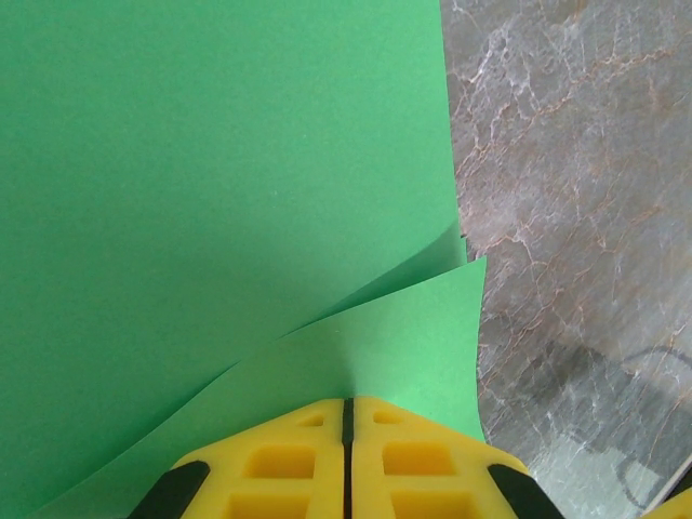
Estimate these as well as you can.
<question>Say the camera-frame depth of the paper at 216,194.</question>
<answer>6.5 centimeters.</answer>
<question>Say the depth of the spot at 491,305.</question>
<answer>11.4 centimeters.</answer>
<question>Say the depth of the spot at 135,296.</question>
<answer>6.3 centimeters.</answer>
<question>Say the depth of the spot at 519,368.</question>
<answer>13.2 centimeters.</answer>
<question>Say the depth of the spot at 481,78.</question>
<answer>9.0 centimeters.</answer>
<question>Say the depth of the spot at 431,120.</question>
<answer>8.5 centimeters.</answer>
